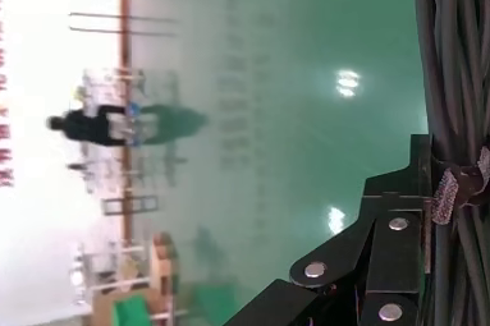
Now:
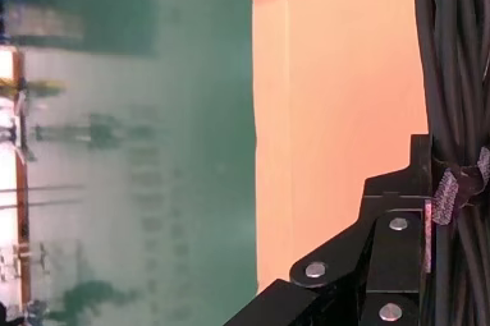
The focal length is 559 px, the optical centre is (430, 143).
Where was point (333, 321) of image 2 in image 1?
on the gripper
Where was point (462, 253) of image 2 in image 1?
moved
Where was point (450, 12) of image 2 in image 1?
moved
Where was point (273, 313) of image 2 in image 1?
on the gripper
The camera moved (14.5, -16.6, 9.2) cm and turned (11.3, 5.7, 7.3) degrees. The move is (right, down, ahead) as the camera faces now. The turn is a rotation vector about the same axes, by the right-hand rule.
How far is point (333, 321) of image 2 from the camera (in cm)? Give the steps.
Same point in image 1: it moves with the camera, so can't triangulate
Depth by eye ≈ 10.6 cm
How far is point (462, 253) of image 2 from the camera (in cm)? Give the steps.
Same point in image 1: it moved, so can't triangulate
Depth by eye ≈ 15.6 cm
